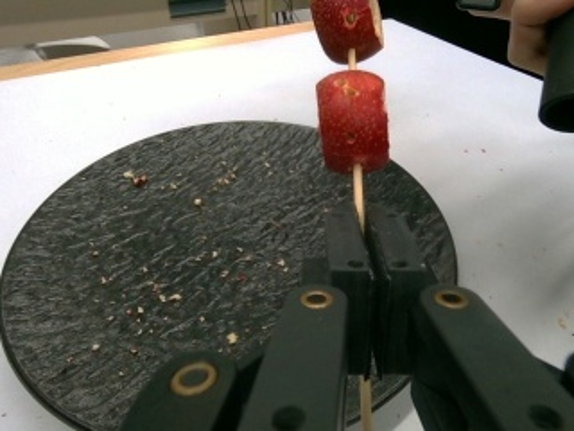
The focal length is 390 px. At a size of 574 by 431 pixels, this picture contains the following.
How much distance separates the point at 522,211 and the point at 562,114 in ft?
0.442

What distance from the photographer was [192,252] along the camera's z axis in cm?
20.2

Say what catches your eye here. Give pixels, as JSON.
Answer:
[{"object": "thin wooden skewer", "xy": [357, 189]}]

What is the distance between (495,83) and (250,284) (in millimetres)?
368

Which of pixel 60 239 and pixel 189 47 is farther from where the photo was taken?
pixel 189 47

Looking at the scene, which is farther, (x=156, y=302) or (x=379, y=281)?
(x=156, y=302)

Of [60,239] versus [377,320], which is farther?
[60,239]

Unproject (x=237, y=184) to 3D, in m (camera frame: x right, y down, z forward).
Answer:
(-0.030, -0.019, 0.243)

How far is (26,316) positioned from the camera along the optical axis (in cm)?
16.0

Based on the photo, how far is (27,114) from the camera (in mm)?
322

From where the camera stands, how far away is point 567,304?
189 millimetres

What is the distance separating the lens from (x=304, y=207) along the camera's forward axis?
22.8 centimetres

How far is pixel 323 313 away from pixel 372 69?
40.3 cm

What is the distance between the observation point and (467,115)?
34.2cm

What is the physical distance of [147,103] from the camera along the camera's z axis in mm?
340

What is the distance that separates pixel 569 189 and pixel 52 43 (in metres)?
1.840

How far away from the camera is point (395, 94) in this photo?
1.221ft

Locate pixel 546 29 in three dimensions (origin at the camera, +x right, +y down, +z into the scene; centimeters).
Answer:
(9.6, -6.9, 13.5)
